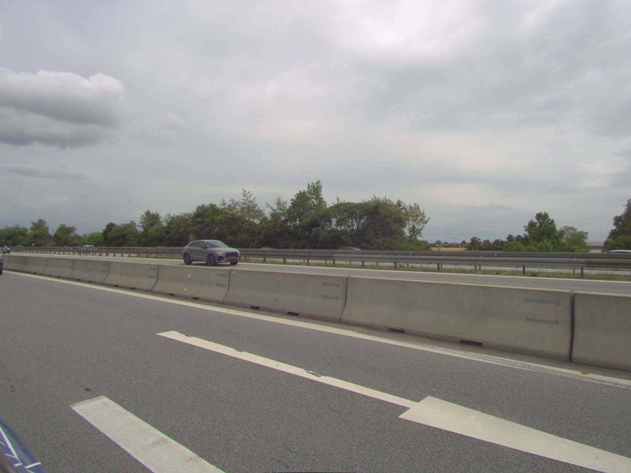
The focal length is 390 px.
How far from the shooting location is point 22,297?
36.0 feet

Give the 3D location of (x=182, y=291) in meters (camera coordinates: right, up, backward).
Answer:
(-3.46, -1.38, -10.20)

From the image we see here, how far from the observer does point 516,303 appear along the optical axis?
17.2 feet

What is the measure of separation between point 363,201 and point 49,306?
164 feet

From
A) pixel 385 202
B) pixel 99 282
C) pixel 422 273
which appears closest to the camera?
pixel 99 282

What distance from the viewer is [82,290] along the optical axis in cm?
1251

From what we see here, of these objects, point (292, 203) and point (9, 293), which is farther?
point (292, 203)

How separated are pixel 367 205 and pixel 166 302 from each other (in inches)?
1875

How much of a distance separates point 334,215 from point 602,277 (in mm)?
42457

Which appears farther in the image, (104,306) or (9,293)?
(9,293)

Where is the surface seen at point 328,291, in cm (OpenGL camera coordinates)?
(25, -101, -739)

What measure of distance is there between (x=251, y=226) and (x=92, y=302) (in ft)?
207

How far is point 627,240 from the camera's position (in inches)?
1991

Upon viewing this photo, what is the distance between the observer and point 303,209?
2471 inches

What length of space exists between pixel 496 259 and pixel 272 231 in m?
50.5

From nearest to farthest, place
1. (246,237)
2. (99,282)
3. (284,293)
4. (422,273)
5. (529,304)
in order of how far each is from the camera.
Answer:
(529,304), (284,293), (99,282), (422,273), (246,237)

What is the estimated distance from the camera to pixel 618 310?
459cm

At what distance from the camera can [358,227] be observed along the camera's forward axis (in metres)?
56.7

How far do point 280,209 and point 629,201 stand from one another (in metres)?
55.4

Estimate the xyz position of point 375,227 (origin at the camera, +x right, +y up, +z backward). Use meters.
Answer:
(8.06, 1.19, -53.06)

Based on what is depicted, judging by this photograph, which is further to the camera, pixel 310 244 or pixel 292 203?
pixel 292 203

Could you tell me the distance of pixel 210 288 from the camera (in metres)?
9.90

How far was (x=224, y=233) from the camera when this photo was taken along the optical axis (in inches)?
2986
